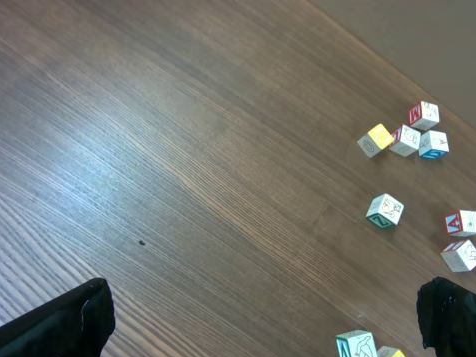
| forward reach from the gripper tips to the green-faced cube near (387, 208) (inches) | 11 |
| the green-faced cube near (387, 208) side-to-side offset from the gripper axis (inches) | 6 to the right |
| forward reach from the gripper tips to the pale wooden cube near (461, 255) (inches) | 10 |
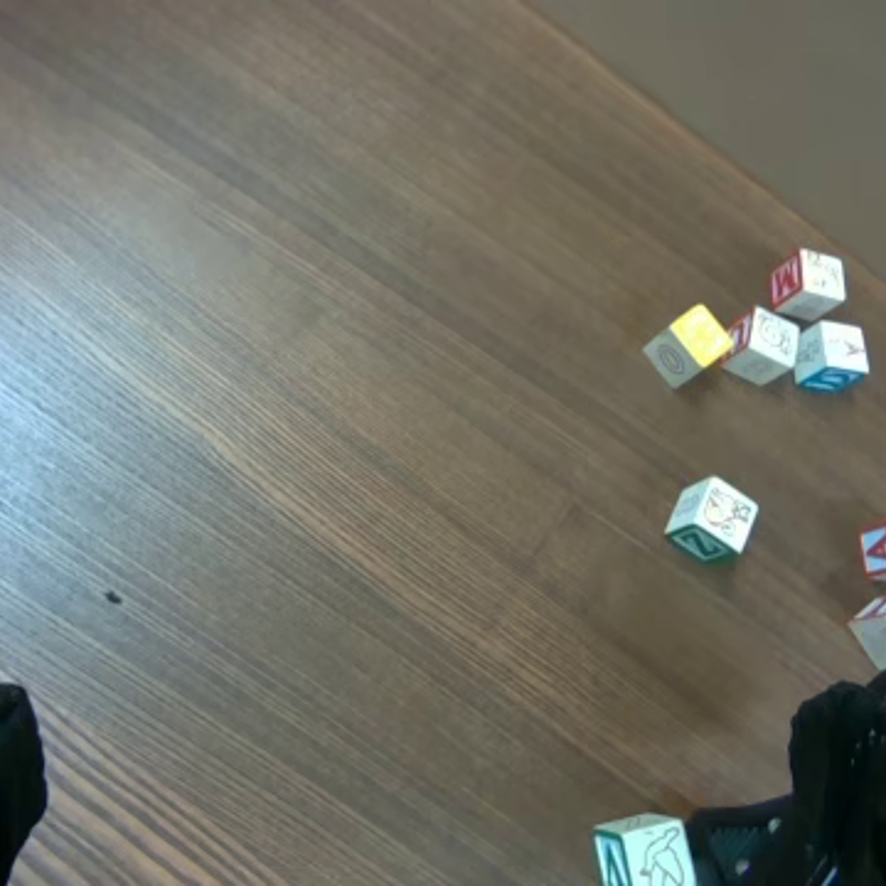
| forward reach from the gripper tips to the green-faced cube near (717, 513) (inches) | 11 |
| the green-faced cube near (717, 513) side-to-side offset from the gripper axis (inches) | 6 to the right |
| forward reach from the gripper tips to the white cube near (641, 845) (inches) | 6 |
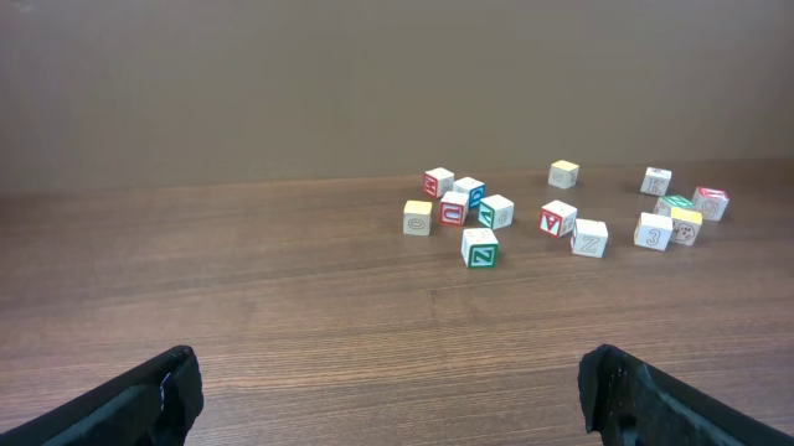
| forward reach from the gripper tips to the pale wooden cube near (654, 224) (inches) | 13 |
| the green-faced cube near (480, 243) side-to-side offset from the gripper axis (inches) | 3 to the right |
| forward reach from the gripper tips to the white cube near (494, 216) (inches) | 14 |
